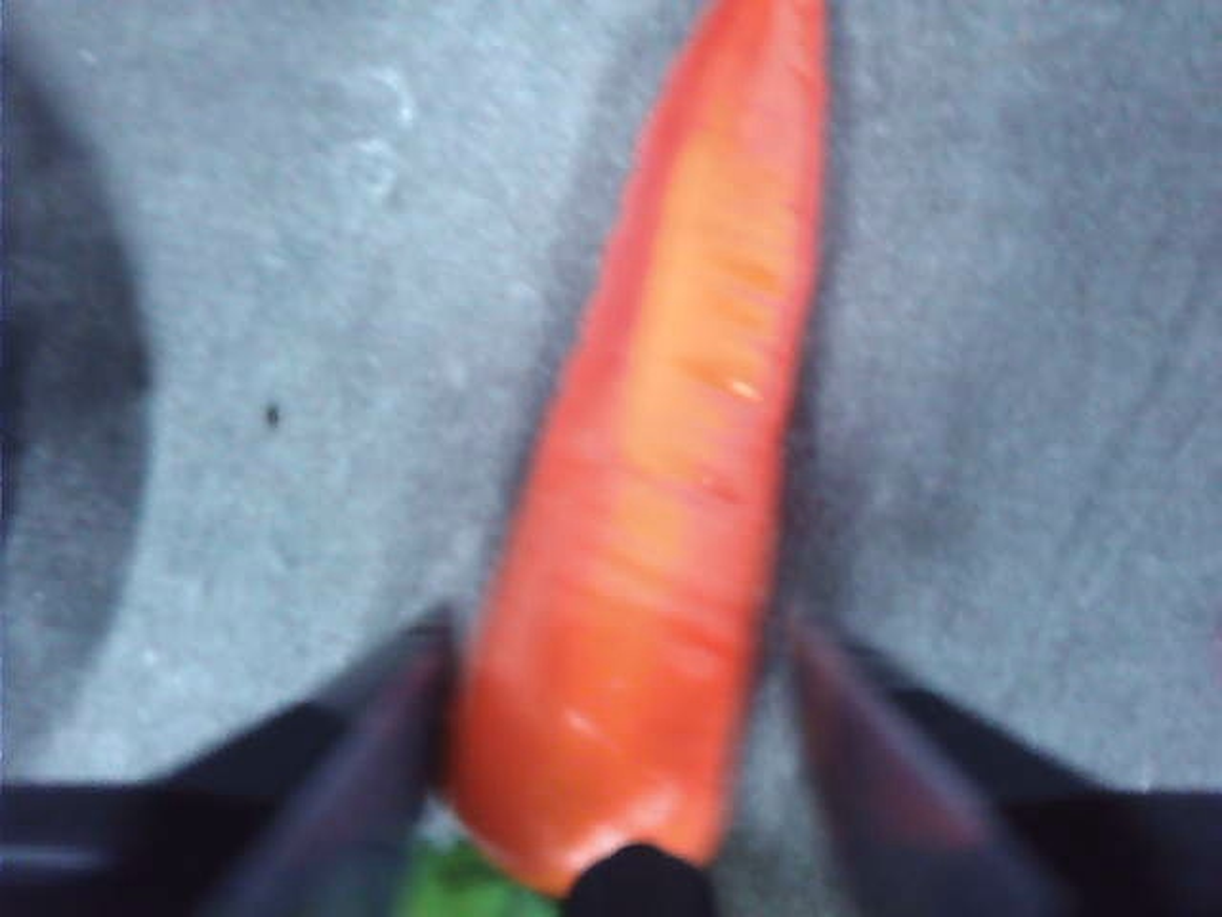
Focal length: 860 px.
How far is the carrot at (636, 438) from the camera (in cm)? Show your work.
Real span ≈ 3.4 cm
Opposite edges: (544, 421), (781, 465)
Apparent span = √((781 - 544)² + (465 - 421)²) = 241 px
Distance from the camera = focal length · real span / apparent span = 860 · 3.4 / 241 = 12.1 cm
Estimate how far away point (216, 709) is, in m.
0.095
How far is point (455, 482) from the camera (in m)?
0.147
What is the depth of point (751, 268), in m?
0.118
